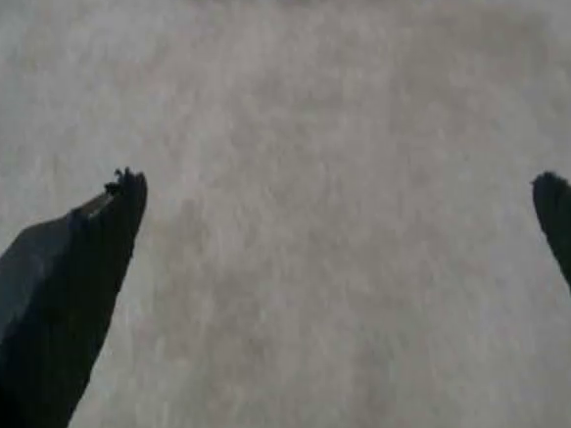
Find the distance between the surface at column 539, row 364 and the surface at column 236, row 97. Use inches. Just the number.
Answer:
12.7
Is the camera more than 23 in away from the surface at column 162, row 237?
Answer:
nope
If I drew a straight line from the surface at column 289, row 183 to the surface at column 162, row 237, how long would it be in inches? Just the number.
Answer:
4.5
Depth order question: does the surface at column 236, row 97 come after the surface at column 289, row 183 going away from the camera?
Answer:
yep
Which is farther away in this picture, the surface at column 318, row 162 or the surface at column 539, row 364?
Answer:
surface at column 318, row 162
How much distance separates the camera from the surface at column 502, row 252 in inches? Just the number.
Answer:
13.2
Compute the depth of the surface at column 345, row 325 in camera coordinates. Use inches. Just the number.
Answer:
13.3
